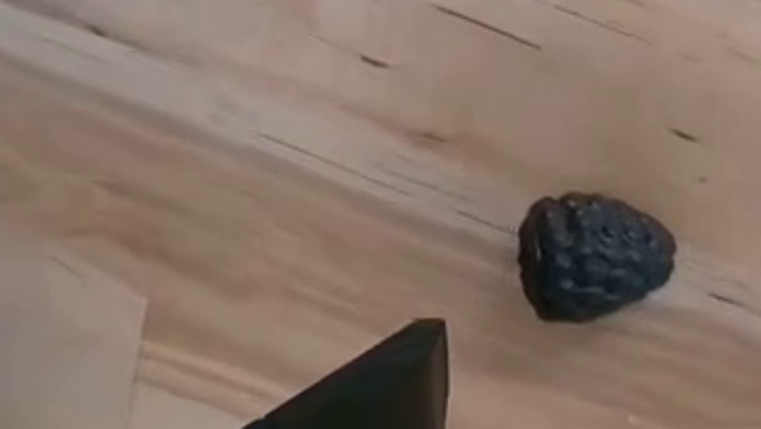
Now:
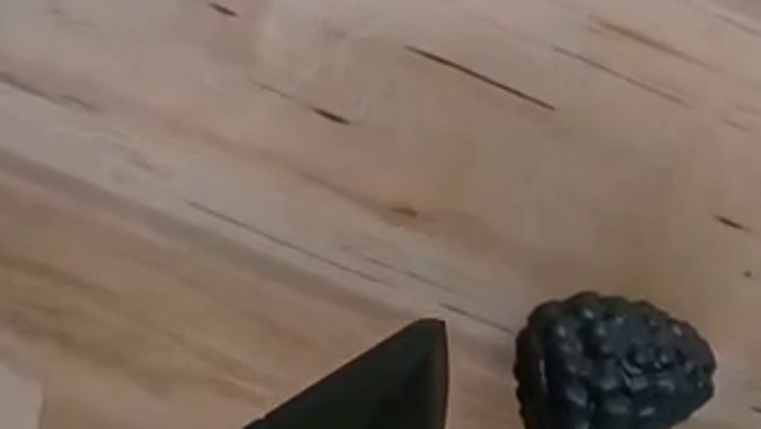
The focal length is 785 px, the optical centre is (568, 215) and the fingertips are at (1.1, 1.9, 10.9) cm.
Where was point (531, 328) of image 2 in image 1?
[528, 219]
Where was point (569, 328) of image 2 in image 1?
[556, 212]
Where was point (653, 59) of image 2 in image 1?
[618, 7]
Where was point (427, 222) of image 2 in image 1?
[446, 145]
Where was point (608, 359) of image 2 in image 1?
[586, 231]
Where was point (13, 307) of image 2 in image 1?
[127, 230]
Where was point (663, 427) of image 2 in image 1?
[635, 292]
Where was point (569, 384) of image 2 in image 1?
[557, 251]
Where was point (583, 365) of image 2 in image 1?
[567, 236]
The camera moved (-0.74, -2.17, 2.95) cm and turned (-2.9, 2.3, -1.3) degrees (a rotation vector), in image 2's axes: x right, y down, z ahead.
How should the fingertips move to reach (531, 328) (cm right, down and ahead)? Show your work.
In image 1: (528, 219)
Lens distortion: small
Without the rotation = (528, 219) rotated by (2.9, -2.3, 1.3) degrees = (497, 178)
Disparity in y = 178 - 328 = -150 px
Pixels from centre = 178 - 215 = -37 px
Depth = (focal length · move down - pixels from centre · move ahead) / disparity = (785 · (-2.17) - (-37) · 2.95) / (-150) = (-1703.45 - (-109.15)) / (-150) = -1594.3 / (-150) = 10.6 cm
Right of the camera = (x - centre x) · depth / focal length = (531 - 568) · 10.6 / 785 = -0.5 cm
Down from the camera = (y - centre y) · depth / focal length = (328 - 215) · 10.6 / 785 = 1.5 cm
Offset = (right, down, depth) - fingertips = (-0.5, 1.5, 10.6) - (1.1, 1.9, 10.9) = (-1.6, -0.4, -0.3) cm
Between the fingers? yes
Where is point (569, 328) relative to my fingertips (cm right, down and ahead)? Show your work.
In image 1: (556, 212)
Lens distortion: small
Without the rotation = (556, 212) rotated by (2.9, -2.3, 1.3) degrees = (525, 172)
Disparity in y = 172 - 328 = -156 px
Pixels from centre = 172 - 215 = -43 px
Depth = (focal length · move down - pixels from centre · move ahead) / disparity = (785 · (-2.17) - (-43) · 2.95) / (-156) = (-1703.45 - (-126.85)) / (-156) = -1576.6 / (-156) = 10.1 cm
Right of the camera = (x - centre x) · depth / focal length = (569 - 568) · 10.1 / 785 = 0.0 cm
Down from the camera = (y - centre y) · depth / focal length = (328 - 215) · 10.1 / 785 = 1.5 cm
Offset = (right, down, depth) - fingertips = (0.0, 1.5, 10.1) - (1.1, 1.9, 10.9) = (-1.1, -0.4, -0.8) cm
Between the fingers? yes
